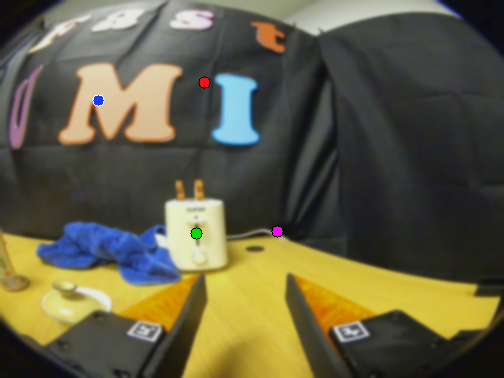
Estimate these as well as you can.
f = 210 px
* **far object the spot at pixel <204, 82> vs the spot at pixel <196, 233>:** the spot at pixel <204, 82>
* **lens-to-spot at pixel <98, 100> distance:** 476 mm
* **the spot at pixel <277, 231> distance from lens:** 746 mm
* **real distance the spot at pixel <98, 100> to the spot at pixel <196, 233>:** 596 mm
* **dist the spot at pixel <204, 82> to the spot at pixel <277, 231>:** 685 mm
